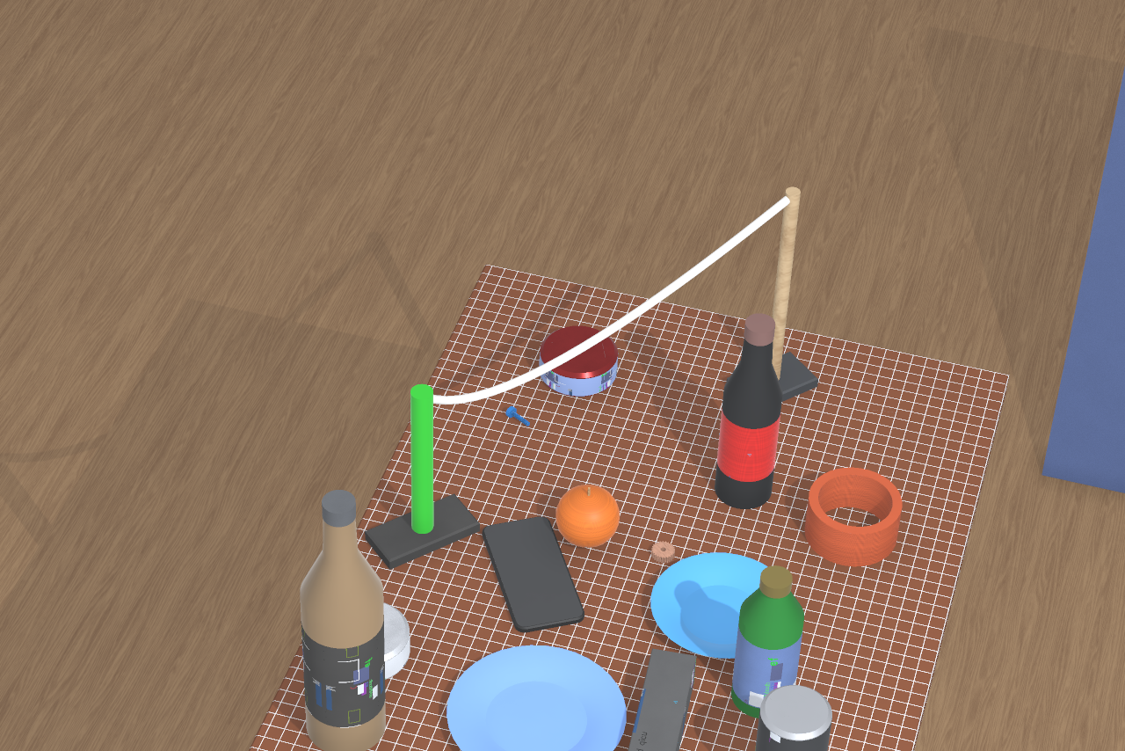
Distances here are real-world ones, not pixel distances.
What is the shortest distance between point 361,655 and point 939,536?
2.184 ft

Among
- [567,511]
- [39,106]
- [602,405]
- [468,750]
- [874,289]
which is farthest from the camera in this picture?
[39,106]

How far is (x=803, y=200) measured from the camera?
15.544 ft

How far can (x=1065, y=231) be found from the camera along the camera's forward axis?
184.90 inches

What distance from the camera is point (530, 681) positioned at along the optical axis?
2.724 meters

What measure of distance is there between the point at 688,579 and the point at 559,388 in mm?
309

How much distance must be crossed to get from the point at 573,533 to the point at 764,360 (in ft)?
0.854

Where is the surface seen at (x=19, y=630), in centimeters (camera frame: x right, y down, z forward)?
(-76.8, 36.1, 396.3)

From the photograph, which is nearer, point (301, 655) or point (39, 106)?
point (301, 655)

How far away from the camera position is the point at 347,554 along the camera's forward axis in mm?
2506

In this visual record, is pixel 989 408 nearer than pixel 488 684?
No

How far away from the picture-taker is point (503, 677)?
2.721m

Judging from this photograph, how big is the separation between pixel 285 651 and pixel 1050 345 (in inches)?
53.51

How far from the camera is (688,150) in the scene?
15.841 ft

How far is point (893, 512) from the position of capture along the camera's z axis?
285.0cm

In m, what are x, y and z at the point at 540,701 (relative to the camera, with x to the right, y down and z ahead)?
(-0.022, 0.314, 2.706)

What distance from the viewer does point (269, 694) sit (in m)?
3.890

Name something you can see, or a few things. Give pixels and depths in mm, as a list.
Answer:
- bottle (766,640): 2629 mm
- plate (536,703): 2704 mm
